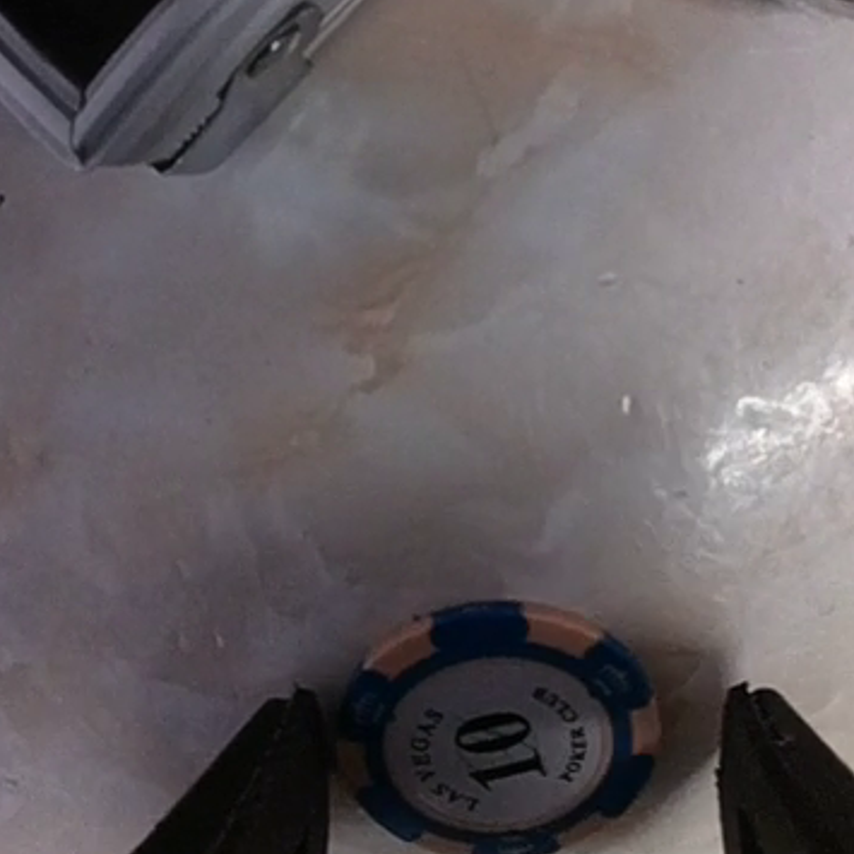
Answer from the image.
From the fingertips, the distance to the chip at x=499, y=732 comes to 0.4 cm.
